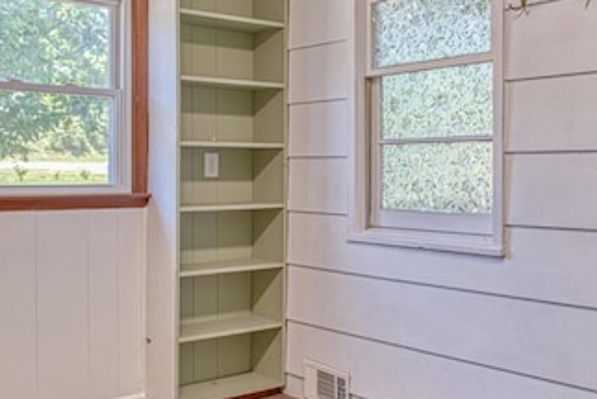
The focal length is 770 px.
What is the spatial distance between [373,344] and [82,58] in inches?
71.0

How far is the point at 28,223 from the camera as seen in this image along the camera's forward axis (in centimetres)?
339

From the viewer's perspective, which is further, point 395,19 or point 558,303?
point 395,19

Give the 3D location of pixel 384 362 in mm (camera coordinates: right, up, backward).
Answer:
(372, -697, -3300)

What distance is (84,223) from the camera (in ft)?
11.6

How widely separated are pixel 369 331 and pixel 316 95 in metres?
1.12

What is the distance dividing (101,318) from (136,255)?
1.04 feet

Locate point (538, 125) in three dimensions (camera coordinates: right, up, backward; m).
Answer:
(0.84, 0.26, -2.62)

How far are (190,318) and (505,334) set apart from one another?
1.66m

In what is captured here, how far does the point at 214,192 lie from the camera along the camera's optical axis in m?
3.86

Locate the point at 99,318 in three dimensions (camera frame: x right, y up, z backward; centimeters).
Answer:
(-88, -53, -359)

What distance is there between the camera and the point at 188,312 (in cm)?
383

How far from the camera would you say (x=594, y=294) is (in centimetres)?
245

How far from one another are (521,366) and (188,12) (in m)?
2.06

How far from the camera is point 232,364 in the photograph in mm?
4006

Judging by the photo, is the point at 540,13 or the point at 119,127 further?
the point at 119,127

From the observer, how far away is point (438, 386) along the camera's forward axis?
3.04 m

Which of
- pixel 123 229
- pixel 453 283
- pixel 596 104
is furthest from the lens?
pixel 123 229

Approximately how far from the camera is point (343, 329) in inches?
139

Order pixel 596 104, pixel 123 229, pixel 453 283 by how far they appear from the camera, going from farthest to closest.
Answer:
pixel 123 229
pixel 453 283
pixel 596 104

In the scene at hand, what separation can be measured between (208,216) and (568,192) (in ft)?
6.18

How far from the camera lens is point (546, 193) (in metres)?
2.60

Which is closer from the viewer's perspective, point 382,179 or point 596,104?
point 596,104
